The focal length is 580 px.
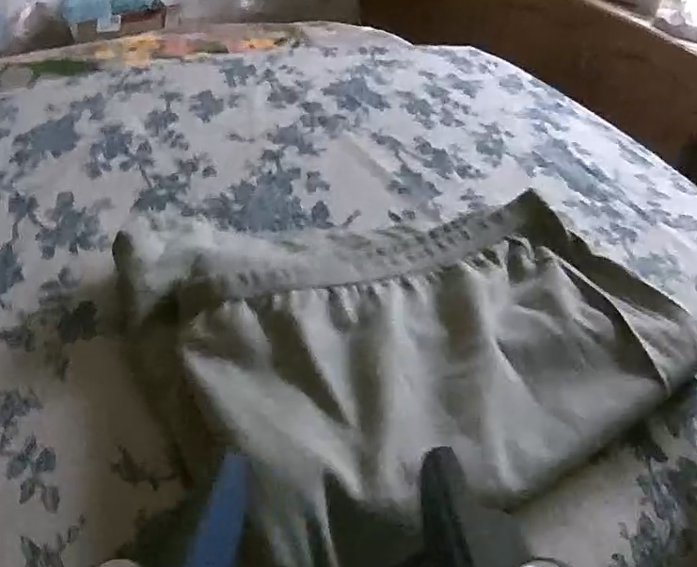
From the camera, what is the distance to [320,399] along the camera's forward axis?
0.174 meters

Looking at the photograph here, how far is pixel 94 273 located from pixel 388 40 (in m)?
1.346

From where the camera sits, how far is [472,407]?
187 mm

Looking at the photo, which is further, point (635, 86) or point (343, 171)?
point (635, 86)

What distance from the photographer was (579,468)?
0.198 m

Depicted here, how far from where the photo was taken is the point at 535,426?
7.43 inches

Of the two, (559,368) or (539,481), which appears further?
(559,368)

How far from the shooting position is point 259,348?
0.187 metres

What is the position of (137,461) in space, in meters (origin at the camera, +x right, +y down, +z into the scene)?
(-0.070, 0.058, 0.178)

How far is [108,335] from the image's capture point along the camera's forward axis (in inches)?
8.58

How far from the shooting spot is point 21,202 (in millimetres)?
280

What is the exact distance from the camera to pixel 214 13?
1.938 m

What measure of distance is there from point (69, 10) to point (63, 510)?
1922mm

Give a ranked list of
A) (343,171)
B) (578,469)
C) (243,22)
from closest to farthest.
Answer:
1. (578,469)
2. (343,171)
3. (243,22)

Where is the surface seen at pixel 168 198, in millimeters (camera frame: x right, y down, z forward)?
(-91, -44, 287)

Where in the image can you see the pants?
(422, 352)

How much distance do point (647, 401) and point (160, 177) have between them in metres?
0.260

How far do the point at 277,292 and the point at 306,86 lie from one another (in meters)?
0.271
